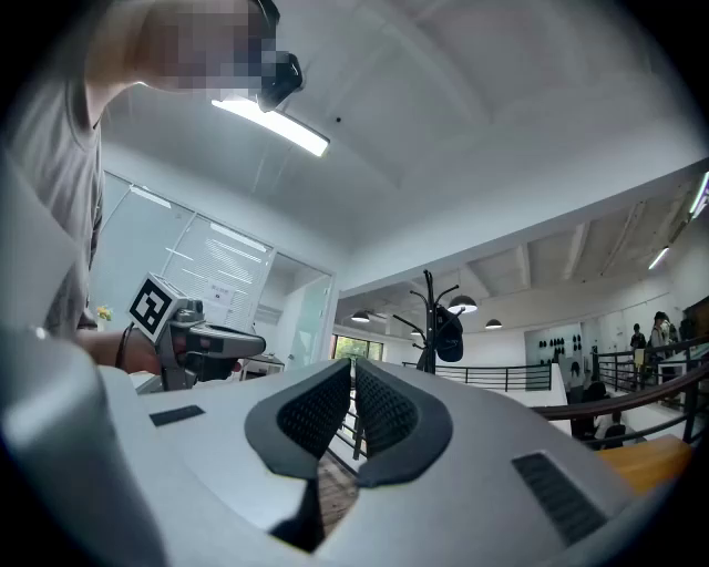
* **rack (x, y):** (x=431, y=321)
